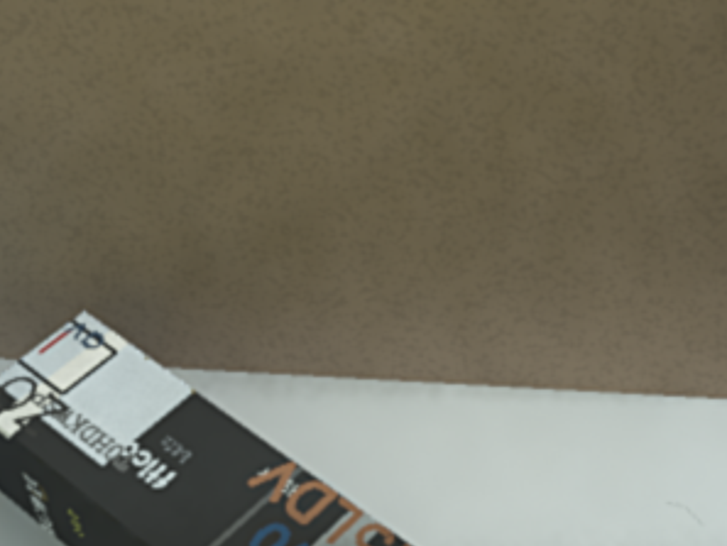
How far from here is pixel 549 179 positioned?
0.393 m

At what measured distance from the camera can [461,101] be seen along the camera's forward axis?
0.378 metres

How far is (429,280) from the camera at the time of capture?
1.393ft

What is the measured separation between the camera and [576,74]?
1.207 ft

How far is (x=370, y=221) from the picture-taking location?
1.349ft

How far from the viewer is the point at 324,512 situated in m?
0.378

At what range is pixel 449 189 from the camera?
400 millimetres

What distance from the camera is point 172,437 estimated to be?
15.63 inches

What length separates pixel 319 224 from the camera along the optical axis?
41.4 cm
